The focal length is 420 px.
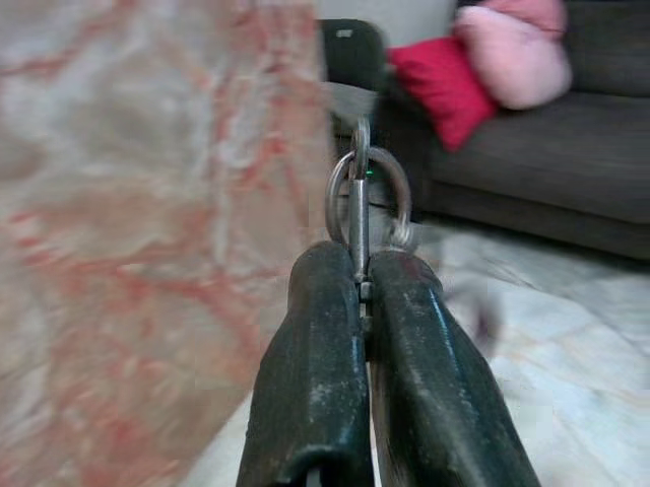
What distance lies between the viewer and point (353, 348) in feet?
0.20

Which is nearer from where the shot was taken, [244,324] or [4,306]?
[4,306]

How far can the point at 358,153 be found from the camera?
10.8cm

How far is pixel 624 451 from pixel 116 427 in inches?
36.68

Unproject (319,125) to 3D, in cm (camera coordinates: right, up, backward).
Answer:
(-1.6, 22.7, -78.4)

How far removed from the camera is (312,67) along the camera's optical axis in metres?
0.73

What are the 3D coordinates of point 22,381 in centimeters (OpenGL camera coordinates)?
(-29.1, -13.2, -38.9)

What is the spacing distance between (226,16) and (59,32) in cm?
22.7

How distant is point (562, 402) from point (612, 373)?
16.0 centimetres

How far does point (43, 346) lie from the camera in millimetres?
400

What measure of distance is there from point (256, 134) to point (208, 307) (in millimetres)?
269

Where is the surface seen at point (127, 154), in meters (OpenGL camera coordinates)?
(-0.217, 0.097, -0.441)

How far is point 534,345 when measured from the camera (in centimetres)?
104.8

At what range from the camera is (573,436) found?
2.781ft

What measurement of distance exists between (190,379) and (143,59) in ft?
1.39

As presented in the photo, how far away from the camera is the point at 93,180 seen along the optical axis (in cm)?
41.4

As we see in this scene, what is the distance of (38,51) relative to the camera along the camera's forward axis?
1.154 feet

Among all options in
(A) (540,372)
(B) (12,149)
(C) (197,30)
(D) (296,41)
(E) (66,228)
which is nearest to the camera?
(B) (12,149)

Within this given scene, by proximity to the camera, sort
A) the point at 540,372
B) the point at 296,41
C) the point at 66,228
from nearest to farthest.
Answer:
the point at 66,228 → the point at 296,41 → the point at 540,372

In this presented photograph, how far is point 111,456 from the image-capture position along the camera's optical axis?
19.30 inches

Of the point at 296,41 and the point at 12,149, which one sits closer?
the point at 12,149

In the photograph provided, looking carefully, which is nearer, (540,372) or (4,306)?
(4,306)

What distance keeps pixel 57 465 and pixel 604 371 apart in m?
1.08
